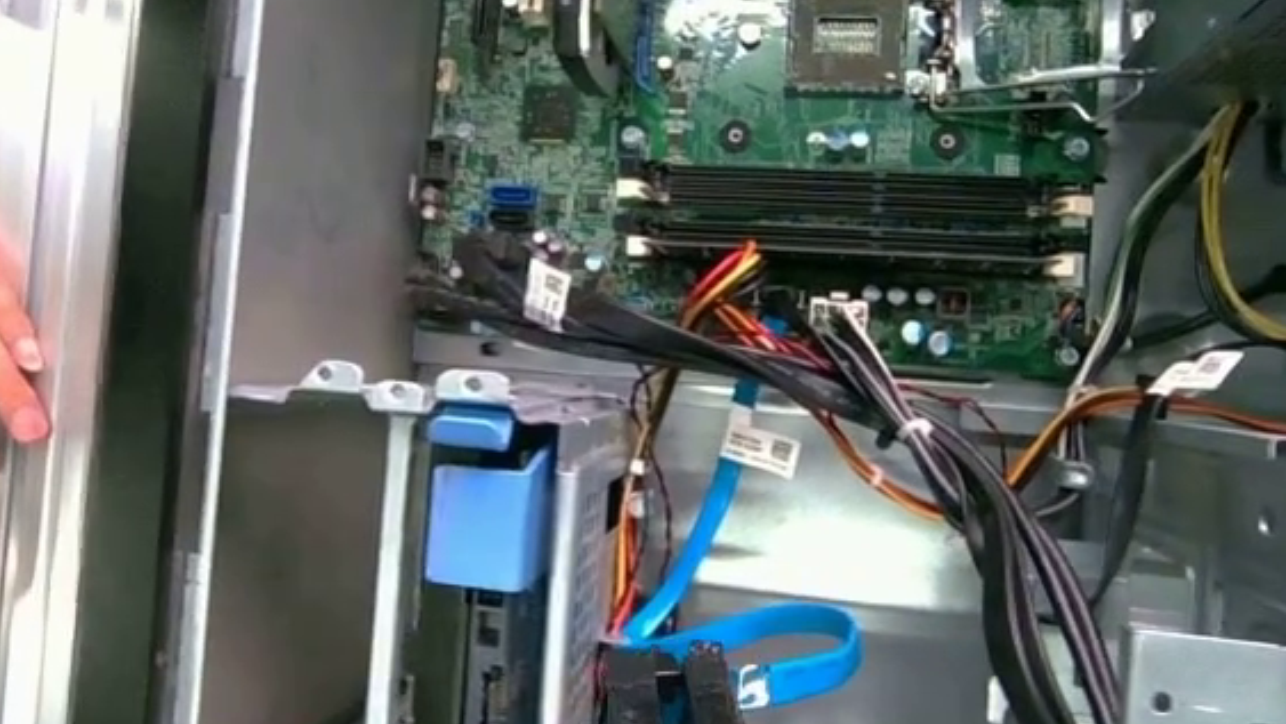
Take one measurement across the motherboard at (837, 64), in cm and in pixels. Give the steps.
Physical size ~ 23.3 cm
Edges: (440, 55), (1086, 71)
Size in the image = sqrt((1086 - 440)**2 + (71 - 55)**2) = 646 px
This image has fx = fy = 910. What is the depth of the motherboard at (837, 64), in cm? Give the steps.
Distance = focal length * physical size / size in the image = 910 * 23.3 / 646 = 32.8 cm
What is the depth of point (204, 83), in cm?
20.1
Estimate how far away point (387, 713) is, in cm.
20.4
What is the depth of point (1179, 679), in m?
0.168
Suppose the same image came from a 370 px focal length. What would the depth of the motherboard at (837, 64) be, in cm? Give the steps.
Distance = focal length * physical size / size in the image = 370 * 23.3 / 646 = 13.3 cm
